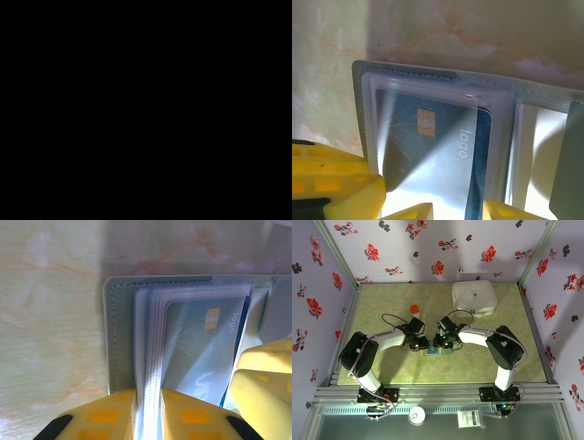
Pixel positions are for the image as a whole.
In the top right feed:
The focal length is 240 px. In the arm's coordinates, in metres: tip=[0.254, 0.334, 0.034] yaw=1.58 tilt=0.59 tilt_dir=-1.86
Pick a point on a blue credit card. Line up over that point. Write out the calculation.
Blue credit card: pixel (433, 155)
Going straight down, the gripper lands at: (466, 204)
Offset right in the picture ≈ -0.016 m
Offset up in the picture ≈ 0.018 m
Picture right, in the arm's axes = (cos(yaw), sin(yaw)) = (cos(1.58), sin(1.58)) = (-0.009, 1.000)
Picture up, in the arm's axes = (-sin(yaw), cos(yaw)) = (-1.000, -0.009)
Move = offset right * picture right + offset up * picture up = -0.016 * (-0.009, 1.000) + 0.018 * (-1.000, -0.009) = (-0.018, -0.016) m
New position = tip + move = (0.254, 0.334) + (-0.018, -0.016) = (0.236, 0.318) m
Length of the move = sqrt((-0.018)^2 + (-0.016)^2) = 0.024 m
Lined up already (within 0.02 m)? 0.024 >= 0.02, so no
